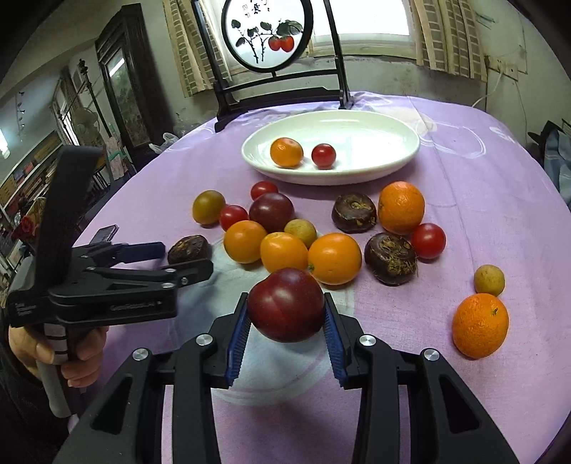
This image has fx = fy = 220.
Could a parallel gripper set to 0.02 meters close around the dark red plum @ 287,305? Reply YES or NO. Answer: NO
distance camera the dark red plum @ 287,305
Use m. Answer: 0.097 meters
